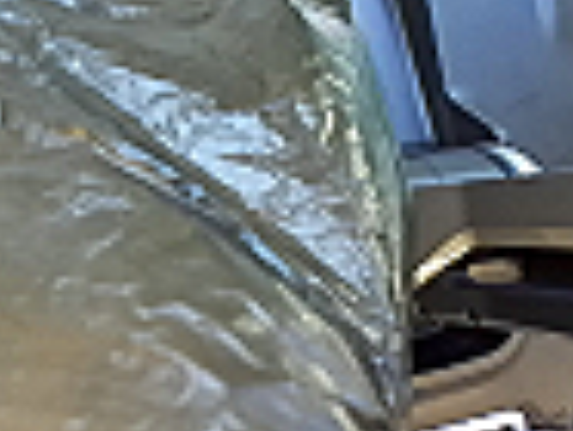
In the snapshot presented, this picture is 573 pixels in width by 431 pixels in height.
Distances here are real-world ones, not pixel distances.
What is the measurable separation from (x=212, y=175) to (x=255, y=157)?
0.012 m

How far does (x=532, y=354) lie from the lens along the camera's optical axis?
1.704 ft

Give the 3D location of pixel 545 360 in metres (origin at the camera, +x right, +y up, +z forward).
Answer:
(0.229, -0.130, 0.525)

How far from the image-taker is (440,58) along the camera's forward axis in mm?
533

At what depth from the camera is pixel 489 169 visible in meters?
0.425

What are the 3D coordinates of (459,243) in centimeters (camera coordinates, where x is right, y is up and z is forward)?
(8.5, -1.4, 28.8)

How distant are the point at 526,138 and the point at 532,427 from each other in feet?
0.870

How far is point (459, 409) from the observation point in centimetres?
47.6

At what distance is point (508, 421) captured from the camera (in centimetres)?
50.1

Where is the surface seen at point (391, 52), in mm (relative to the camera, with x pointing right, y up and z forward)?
(97, 154, 544)

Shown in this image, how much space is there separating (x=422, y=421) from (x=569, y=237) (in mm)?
276

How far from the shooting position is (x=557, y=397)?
52.6 centimetres

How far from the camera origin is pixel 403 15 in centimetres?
55.2

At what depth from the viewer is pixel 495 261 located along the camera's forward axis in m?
0.300

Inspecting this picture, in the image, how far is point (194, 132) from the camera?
0.142 m
